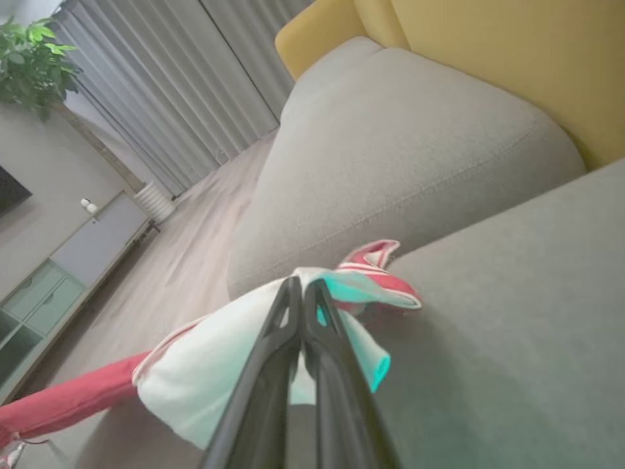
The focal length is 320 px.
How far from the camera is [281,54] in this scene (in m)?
2.56

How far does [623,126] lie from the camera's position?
360 millimetres

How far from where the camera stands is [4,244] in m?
2.13

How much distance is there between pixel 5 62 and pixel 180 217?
6.003 ft

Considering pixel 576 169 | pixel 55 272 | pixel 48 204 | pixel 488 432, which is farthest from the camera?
pixel 48 204

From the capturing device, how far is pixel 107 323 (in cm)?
191.9

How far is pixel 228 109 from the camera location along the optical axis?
3.61 m

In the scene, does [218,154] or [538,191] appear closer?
[538,191]

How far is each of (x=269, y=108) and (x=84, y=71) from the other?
201.8cm

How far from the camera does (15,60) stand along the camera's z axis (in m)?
2.52

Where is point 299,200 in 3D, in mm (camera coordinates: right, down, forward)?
(-23, -58, 566)

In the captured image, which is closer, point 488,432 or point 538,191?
point 488,432

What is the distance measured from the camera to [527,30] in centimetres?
43.8

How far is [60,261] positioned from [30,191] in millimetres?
872

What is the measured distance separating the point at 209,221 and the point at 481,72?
1999 millimetres

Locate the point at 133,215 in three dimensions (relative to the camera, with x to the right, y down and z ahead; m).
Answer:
(-1.642, -0.178, 2.893)

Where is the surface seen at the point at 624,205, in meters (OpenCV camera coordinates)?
(0.205, -0.019, 0.213)

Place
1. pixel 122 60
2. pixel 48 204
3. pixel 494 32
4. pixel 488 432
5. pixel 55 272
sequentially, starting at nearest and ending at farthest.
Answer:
1. pixel 488 432
2. pixel 494 32
3. pixel 55 272
4. pixel 48 204
5. pixel 122 60

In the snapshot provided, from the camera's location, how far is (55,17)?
3141 mm

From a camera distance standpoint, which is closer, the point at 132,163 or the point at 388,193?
the point at 388,193

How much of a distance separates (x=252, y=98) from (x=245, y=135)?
0.41 meters

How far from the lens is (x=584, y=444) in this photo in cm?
12.5

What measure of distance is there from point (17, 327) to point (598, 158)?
2.54m
